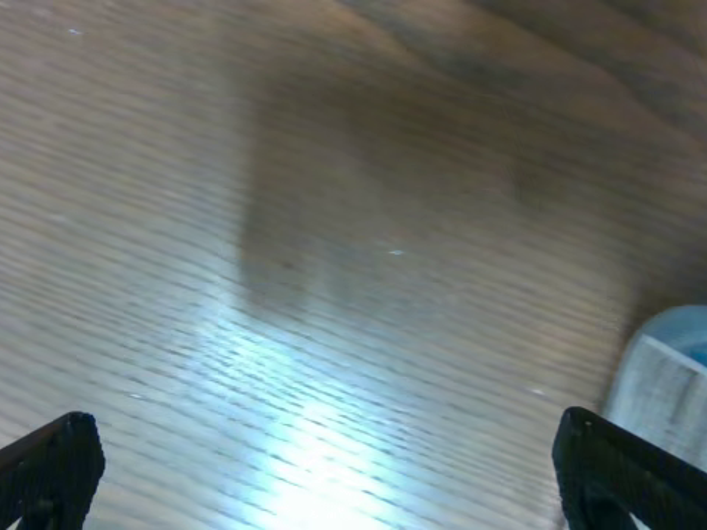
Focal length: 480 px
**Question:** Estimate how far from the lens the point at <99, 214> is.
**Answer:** ~0.151 meters.

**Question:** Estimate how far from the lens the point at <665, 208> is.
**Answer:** ~0.151 meters.

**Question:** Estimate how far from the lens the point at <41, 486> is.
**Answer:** ~0.073 meters.

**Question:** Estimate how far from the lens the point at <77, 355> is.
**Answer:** ~0.159 meters.

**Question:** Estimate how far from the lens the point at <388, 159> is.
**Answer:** ~0.148 meters.

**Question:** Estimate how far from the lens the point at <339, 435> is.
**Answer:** ~0.165 meters.

